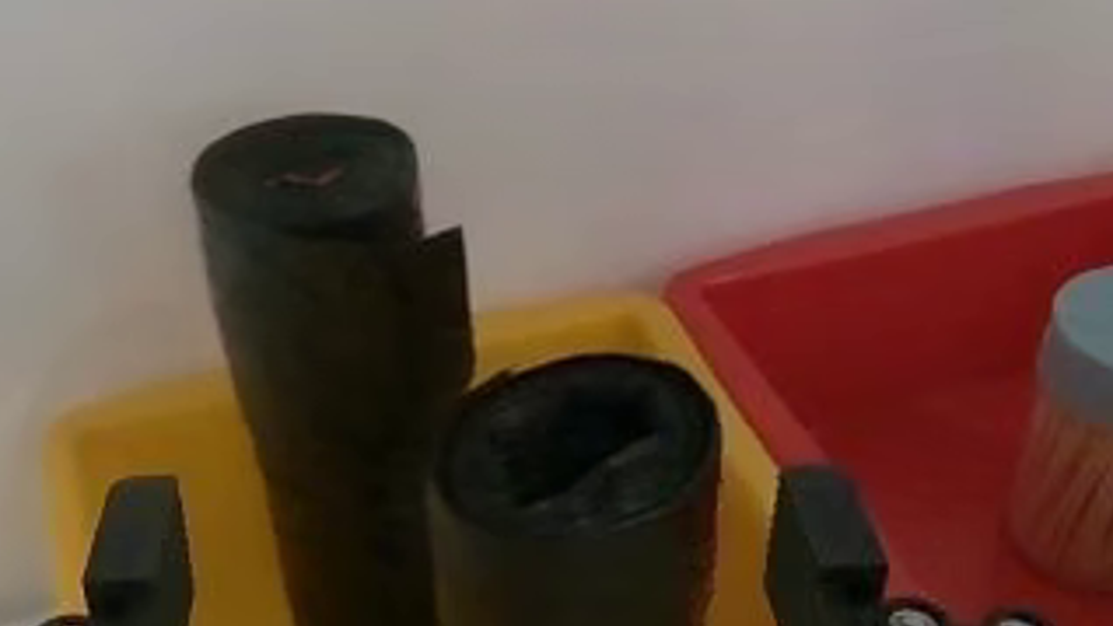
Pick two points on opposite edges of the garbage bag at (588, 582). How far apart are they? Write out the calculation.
Actual size: about 4.5 cm
Endpoints: (434, 580), (710, 584)
Apparent size = sqrt((710 - 434)^2 + (584 - 580)^2) = 276 px
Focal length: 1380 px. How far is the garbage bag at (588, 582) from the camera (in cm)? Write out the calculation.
Depth = focal length * actual size / apparent size = 1380 * 4.5 / 276 = 22.5 cm
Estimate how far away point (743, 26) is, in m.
0.38
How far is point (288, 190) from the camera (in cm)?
29.2
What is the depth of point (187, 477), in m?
0.38
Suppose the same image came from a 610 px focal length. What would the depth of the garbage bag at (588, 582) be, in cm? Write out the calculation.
Depth = focal length * actual size / apparent size = 610 * 4.5 / 276 = 9.9 cm
